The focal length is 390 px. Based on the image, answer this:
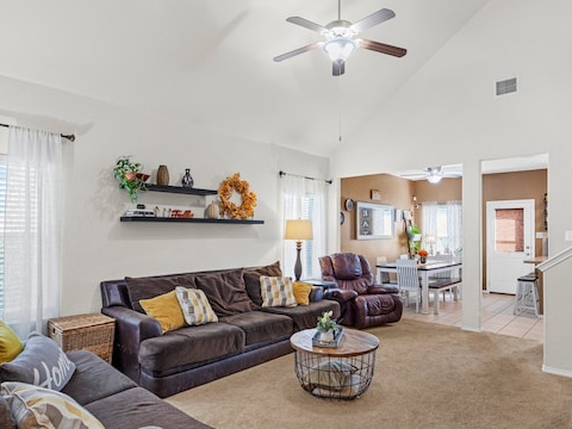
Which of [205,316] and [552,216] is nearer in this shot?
[205,316]

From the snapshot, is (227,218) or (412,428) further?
(227,218)

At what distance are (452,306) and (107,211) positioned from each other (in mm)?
5767

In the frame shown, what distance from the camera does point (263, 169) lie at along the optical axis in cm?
573

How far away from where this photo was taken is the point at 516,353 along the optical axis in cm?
429

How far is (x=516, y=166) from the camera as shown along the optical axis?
7.59m

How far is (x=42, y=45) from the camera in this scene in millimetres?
3295

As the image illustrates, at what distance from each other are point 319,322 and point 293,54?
90.8 inches

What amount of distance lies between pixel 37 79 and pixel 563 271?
5.18 meters

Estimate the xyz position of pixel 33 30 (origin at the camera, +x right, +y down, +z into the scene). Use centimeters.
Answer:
(-200, -146, 316)

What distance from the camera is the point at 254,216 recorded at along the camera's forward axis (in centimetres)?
556

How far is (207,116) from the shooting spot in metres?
4.83

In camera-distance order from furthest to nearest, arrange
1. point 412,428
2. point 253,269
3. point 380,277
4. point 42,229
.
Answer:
1. point 380,277
2. point 253,269
3. point 42,229
4. point 412,428

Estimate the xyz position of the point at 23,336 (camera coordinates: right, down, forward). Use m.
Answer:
(-2.26, 1.05, 3.43)

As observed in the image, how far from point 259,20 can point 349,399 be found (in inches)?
142

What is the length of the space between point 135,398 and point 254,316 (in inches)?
81.9

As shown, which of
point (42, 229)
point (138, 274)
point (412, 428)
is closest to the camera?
point (412, 428)

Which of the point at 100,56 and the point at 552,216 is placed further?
the point at 552,216

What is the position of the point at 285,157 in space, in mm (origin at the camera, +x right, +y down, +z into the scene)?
(-7, -877, 6095)

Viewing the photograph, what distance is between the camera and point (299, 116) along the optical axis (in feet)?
18.6

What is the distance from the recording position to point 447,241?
932cm

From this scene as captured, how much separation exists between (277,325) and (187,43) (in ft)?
9.75

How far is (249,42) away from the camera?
13.6 ft
